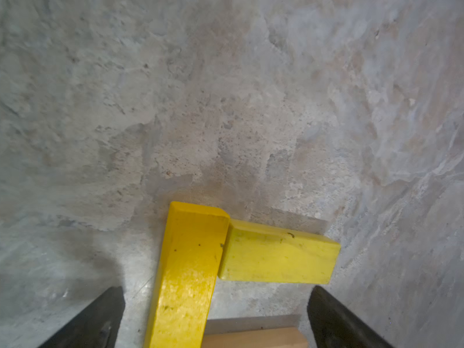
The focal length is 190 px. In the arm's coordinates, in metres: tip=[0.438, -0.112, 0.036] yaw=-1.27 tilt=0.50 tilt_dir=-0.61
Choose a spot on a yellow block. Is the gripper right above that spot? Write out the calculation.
Yellow block: at (197, 225)
Spot straight below the gripper: (210, 282)
Offset right in the picture ≈ -0.007 m
Offset up in the picture ≈ 0.031 m
Picture right, in the arm's axes = (cos(yaw), sin(yaw)) = (cos(-1.27), sin(-1.27)) = (0.296, -0.955)
Picture up, in the arm's axes = (-sin(yaw), cos(yaw)) = (0.955, 0.296)
Move = offset right × picture right + offset up × picture up = -0.007 × (0.296, -0.955) + 0.031 × (0.955, 0.296) = (0.028, 0.016) m
Target = tip + move = (0.438, -0.112) + (0.028, 0.016) = (0.466, -0.096) m
Length of the move = √(0.028² + 0.016²) = 0.032 m
Lined up (within 0.02 m)? 0.032 ≥ 0.02, so no
